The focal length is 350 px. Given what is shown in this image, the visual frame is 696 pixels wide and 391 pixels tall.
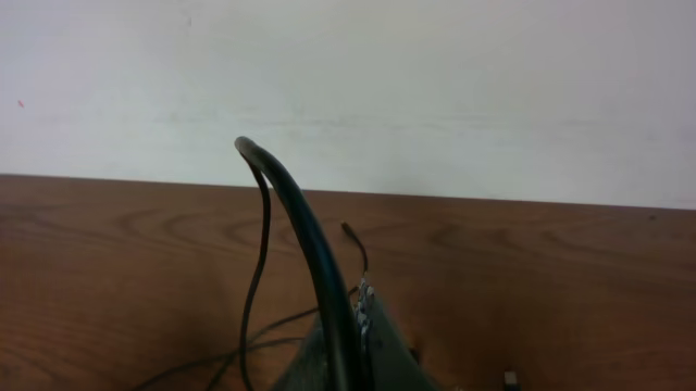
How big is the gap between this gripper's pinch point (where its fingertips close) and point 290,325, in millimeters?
391

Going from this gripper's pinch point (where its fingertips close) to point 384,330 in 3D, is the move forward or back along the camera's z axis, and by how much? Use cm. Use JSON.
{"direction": "back", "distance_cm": 2.6}

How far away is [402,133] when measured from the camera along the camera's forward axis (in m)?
0.528

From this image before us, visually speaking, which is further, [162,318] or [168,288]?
[168,288]

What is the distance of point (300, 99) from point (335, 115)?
56mm

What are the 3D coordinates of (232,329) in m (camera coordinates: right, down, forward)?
(-0.146, 0.177, 0.455)

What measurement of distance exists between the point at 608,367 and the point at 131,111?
0.748m

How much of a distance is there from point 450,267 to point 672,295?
0.277 m

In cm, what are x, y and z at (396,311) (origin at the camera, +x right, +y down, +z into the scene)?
(6.8, 15.4, 46.0)

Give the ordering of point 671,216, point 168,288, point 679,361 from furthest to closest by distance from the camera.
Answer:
point 671,216 > point 168,288 > point 679,361

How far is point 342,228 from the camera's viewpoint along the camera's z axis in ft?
1.862

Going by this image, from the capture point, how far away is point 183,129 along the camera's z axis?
58.2cm

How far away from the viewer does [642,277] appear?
0.470 metres

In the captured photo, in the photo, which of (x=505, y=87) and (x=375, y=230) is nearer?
(x=505, y=87)

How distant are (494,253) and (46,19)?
71.1 cm

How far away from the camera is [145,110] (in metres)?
0.565

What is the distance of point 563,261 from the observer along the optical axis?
0.496 meters

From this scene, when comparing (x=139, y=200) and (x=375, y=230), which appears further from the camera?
(x=139, y=200)

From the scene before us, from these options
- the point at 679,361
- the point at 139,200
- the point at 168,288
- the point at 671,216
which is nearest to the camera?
the point at 679,361

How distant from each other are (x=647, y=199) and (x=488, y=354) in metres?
0.380

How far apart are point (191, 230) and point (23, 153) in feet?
1.336

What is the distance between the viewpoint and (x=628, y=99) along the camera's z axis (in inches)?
17.66

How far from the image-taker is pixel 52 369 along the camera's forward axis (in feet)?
1.415

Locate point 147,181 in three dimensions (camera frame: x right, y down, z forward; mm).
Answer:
(-383, -23, 682)

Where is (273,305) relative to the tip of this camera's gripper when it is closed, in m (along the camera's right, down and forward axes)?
(-0.096, 0.117, 0.381)

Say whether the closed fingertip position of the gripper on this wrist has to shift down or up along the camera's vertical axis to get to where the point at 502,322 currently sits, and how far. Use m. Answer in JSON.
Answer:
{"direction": "down", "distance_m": 0.127}

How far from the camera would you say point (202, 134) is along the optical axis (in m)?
0.582
